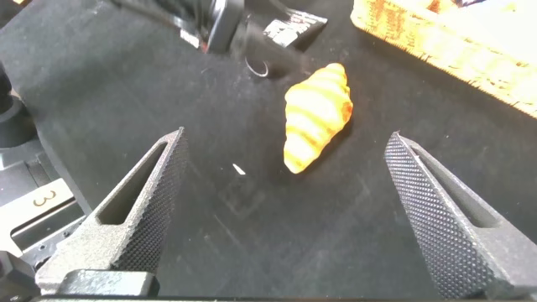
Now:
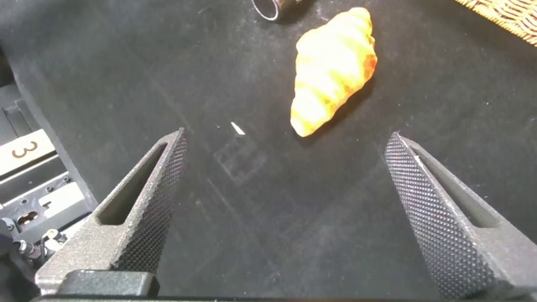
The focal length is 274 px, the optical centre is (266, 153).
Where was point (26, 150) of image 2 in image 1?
[46, 199]
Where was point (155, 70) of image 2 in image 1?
[164, 122]
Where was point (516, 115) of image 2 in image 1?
[471, 145]
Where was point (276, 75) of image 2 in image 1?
[269, 121]
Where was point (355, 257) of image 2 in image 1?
[349, 278]
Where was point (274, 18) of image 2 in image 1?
[265, 74]
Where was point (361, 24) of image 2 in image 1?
[337, 77]
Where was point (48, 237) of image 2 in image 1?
hidden
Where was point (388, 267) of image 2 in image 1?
[379, 284]
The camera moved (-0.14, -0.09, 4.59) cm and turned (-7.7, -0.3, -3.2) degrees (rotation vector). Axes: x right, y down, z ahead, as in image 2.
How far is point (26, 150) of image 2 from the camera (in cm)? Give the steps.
Same point in image 1: (46, 199)
Lens distortion: small
With the camera's turn undone = (46, 199) rotated by (7.7, 0.3, 3.2) degrees = (49, 150)
Parallax in x = 49 − 26 = 23 px
Pixels from centre = 49 − 266 = -217 px
Depth = (focal length × move right − pixels from centre × move ahead) / parallax = (274 × (-0.14) − (-217) × 4.59) / 23 = (-38.36 − (-996.03)) / 23 = 957.67 / 23 = 41.6 cm
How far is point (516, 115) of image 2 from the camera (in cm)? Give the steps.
Same point in image 1: (471, 145)
Lens distortion: small
With the camera's turn undone = (471, 145) rotated by (7.7, 0.3, 3.2) degrees = (477, 119)
Parallax in x = 477 − 516 = -39 px
Pixels from centre = 477 − 266 = 211 px
Depth = (focal length × move right − pixels from centre × move ahead) / parallax = (274 × (-0.14) − 211 × 4.59) / (-39) = (-38.36 − 968.49) / (-39) = -1006.85 / (-39) = 25.8 cm
